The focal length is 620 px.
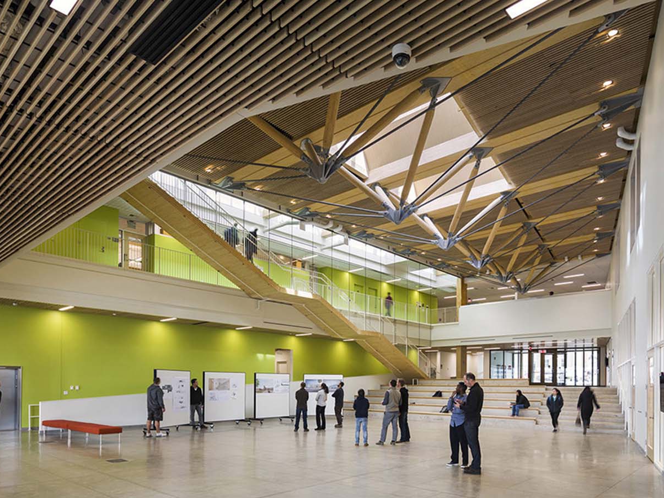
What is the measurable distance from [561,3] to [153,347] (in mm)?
19271

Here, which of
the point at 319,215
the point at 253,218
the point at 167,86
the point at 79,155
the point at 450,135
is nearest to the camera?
the point at 167,86

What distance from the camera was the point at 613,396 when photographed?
76.3ft

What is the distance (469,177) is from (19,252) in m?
12.1

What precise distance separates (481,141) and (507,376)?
30490mm

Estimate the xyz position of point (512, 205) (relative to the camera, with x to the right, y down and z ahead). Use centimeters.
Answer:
(620, -148, 2116)

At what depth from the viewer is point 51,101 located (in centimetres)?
661

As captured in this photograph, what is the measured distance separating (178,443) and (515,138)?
11035 mm

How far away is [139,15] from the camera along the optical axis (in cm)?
499

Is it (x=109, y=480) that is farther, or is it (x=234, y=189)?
(x=234, y=189)

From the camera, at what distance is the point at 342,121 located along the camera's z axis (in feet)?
46.6

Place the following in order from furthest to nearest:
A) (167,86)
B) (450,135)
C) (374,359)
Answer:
(374,359), (450,135), (167,86)

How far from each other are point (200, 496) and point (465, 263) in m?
23.1

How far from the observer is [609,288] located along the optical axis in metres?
31.3

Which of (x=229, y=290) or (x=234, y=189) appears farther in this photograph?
(x=229, y=290)

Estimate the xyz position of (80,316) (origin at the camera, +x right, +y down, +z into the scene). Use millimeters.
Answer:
(-7853, 2124, 19801)

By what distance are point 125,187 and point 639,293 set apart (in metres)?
10.6

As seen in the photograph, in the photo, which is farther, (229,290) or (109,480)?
(229,290)

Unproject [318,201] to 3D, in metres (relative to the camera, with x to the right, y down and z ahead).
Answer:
(-0.38, -1.35, 17.73)

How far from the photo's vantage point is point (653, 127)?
35.6 ft

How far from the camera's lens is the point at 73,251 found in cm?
1957

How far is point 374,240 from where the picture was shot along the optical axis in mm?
26184

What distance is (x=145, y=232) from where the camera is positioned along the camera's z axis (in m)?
24.5
